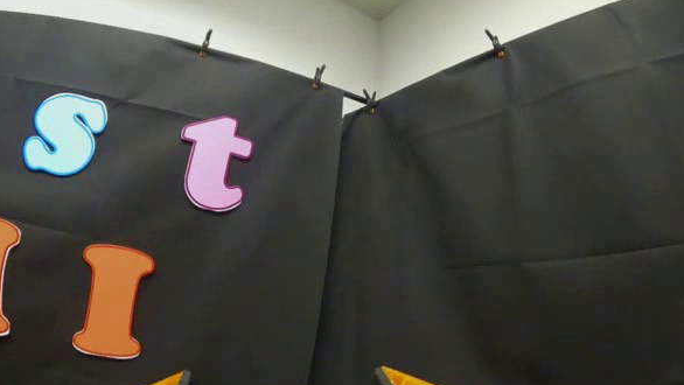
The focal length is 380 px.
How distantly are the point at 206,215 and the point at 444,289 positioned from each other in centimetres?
59.0

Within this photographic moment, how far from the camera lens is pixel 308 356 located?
0.94 m

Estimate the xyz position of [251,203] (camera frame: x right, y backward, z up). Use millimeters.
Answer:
(-231, -971, -29)

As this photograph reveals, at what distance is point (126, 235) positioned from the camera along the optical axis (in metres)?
0.77

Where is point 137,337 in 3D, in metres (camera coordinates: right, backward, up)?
(-0.457, -0.721, -0.369)

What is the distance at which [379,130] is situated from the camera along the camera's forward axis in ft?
3.80

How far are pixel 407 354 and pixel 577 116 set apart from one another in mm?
670

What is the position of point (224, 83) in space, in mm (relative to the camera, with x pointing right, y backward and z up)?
(-311, -1001, 355)

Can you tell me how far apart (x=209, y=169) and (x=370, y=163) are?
45.9cm

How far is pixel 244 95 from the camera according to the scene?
3.371 feet

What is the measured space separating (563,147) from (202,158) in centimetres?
81.1

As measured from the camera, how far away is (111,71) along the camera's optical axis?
0.82 metres

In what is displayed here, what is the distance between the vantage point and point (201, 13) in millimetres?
1408

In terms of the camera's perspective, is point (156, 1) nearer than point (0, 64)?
No

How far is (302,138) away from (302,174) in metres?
0.13

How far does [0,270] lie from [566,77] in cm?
127.5

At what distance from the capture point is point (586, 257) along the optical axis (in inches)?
21.52

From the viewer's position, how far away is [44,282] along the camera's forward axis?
24.67 inches

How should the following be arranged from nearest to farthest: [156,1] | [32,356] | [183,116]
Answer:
1. [32,356]
2. [183,116]
3. [156,1]

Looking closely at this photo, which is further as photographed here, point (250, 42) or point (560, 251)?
point (250, 42)

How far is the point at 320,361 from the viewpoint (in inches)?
37.18

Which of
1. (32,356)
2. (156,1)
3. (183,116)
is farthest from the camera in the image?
(156,1)

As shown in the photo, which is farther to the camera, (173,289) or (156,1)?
(156,1)
